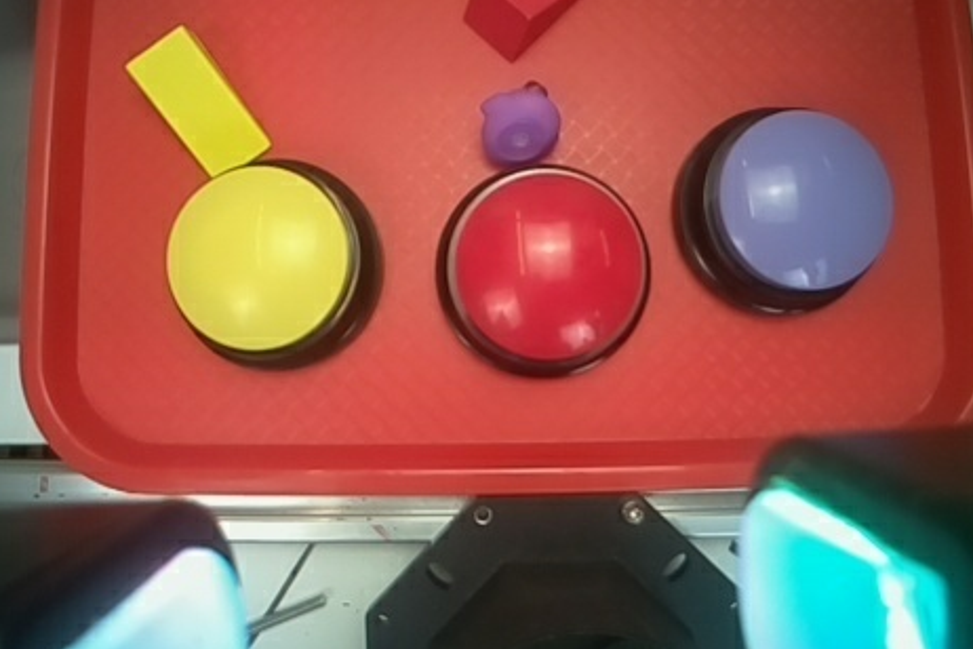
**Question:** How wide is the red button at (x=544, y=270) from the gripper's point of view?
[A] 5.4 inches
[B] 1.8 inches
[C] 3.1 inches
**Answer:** C

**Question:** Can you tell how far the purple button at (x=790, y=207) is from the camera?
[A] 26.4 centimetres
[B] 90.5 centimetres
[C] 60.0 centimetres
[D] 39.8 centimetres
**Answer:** A

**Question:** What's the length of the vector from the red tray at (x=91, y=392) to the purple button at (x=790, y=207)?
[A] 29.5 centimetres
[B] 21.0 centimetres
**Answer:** A

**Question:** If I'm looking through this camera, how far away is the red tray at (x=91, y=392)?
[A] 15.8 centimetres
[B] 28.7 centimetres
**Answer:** B

